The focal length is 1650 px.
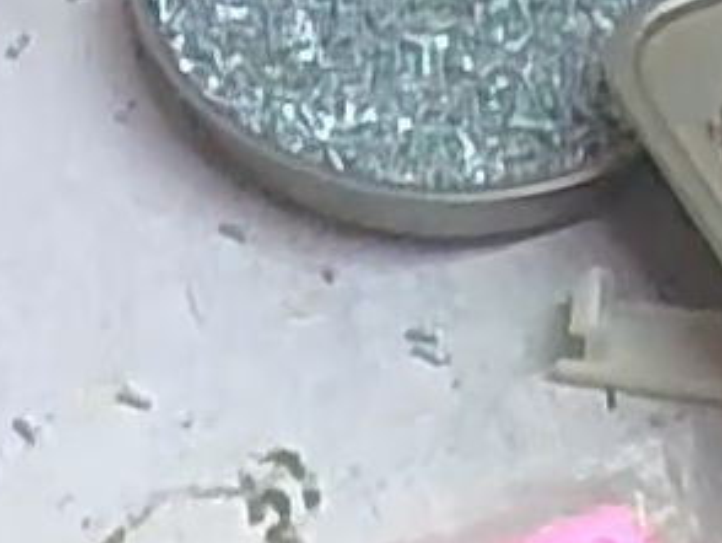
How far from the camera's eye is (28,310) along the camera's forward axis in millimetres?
336

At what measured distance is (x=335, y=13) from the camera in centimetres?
35.4

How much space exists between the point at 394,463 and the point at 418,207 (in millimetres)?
51

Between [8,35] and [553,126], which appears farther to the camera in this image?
[8,35]

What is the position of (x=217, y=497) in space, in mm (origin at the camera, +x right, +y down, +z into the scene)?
(-27, 43, 319)

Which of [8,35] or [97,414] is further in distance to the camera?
[8,35]

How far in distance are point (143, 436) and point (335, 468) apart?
0.124 ft

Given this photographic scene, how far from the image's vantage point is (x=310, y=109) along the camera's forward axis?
0.342 meters

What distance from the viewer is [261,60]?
0.349m

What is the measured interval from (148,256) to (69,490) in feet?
0.170

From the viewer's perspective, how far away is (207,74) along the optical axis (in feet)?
1.130

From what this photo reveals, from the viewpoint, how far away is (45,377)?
0.328 metres

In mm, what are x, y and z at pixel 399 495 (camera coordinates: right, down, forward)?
(7, 43, 320)

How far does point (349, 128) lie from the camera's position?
1.116 ft

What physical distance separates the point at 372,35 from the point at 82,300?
0.274 ft

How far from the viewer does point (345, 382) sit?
1.081 ft

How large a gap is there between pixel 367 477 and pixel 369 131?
0.234 feet

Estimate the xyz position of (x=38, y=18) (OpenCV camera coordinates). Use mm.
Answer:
(-74, -58, 374)

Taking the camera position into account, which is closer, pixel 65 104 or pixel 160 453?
pixel 160 453

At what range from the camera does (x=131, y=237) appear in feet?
1.131

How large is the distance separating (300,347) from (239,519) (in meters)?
0.037
